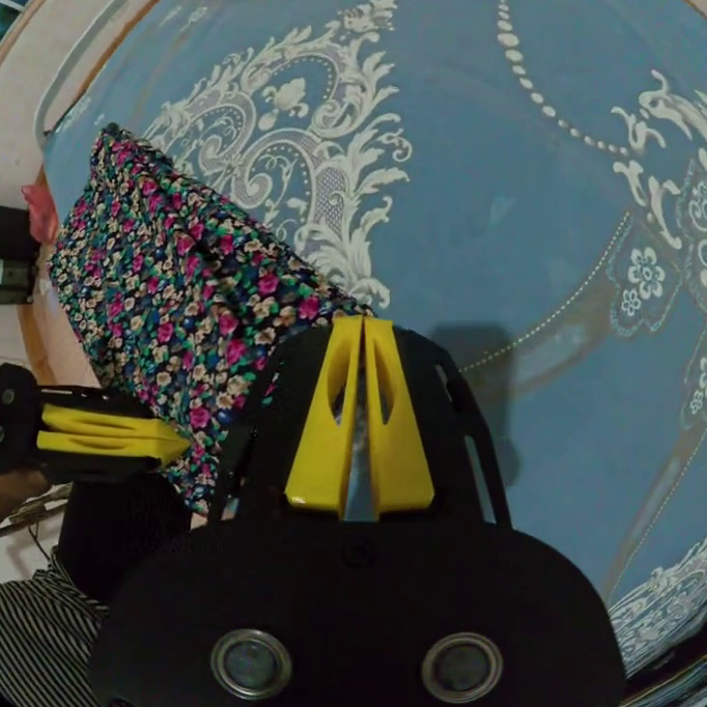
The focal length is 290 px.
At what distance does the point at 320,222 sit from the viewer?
1.035 feet

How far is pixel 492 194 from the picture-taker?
257mm

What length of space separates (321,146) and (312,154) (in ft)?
0.05

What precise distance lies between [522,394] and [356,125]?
0.37m

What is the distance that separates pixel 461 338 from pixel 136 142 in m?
0.58

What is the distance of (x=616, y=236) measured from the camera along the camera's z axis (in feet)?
0.72

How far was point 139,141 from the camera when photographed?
33.3 centimetres

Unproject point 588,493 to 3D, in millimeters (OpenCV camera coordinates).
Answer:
(279, 176, 259)

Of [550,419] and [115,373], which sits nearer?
[550,419]

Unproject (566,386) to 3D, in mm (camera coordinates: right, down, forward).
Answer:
(225, 39, 259)

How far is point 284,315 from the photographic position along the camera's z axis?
298 millimetres

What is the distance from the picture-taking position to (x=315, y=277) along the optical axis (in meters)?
0.31

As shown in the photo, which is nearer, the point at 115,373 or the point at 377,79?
the point at 377,79

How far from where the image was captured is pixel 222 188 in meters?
0.35

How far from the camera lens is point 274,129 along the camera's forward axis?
1.041 feet

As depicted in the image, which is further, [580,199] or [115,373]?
[115,373]

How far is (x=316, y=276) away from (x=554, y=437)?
0.32m

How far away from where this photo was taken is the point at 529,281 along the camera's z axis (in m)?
0.26

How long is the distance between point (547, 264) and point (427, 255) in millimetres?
129

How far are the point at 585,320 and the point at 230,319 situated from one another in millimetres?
382

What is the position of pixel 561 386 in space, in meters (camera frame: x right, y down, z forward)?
(0.219, 0.038, 0.261)
